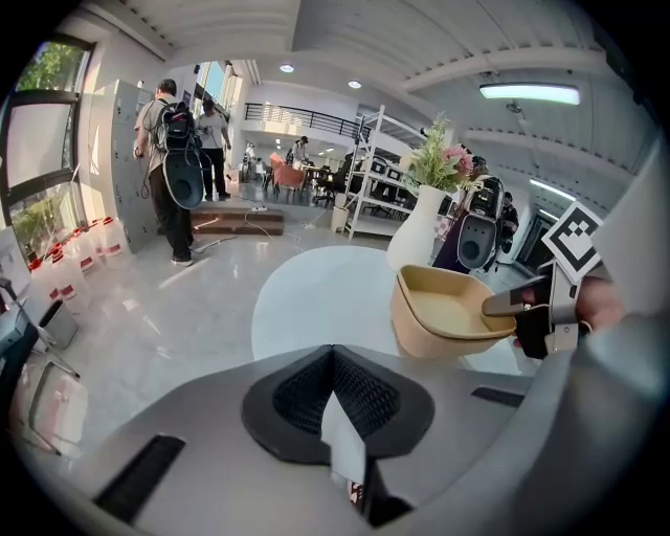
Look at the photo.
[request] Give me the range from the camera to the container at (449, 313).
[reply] 20.4 cm, roughly.
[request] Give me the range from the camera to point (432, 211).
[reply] 28.4 cm, roughly.
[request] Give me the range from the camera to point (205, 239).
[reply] 159.6 cm, roughly.
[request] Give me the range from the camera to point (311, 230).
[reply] 239.9 cm, roughly.
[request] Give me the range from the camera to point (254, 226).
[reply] 190.8 cm, roughly.
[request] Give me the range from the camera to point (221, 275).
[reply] 115.8 cm, roughly.
